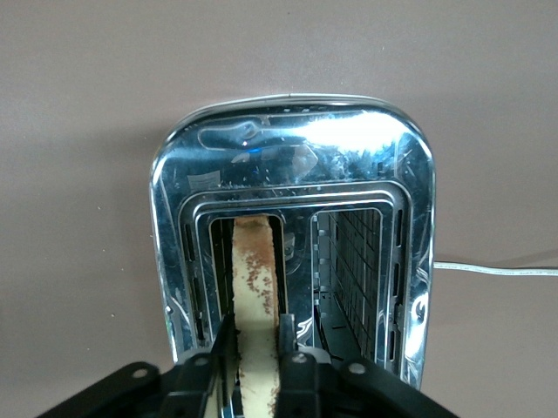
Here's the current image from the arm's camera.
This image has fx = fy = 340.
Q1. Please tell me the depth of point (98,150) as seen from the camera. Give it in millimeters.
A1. Roughly 331 millimeters.

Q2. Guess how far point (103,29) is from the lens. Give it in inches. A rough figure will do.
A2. It's roughly 12 inches from the lens.

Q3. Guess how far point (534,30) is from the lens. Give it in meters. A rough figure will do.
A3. The depth is 0.32 meters.

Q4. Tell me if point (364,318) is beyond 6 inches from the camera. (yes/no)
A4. Yes.

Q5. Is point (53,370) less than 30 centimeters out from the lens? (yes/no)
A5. No.

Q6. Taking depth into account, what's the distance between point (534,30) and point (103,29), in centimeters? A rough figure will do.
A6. That's roughly 40 centimeters.

